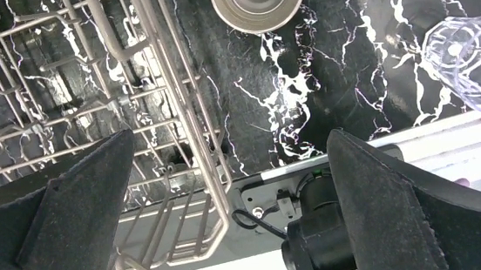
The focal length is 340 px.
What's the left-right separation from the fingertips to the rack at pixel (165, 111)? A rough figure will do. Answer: 3in left, more or less.
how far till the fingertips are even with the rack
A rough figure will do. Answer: About 7in along the axis.
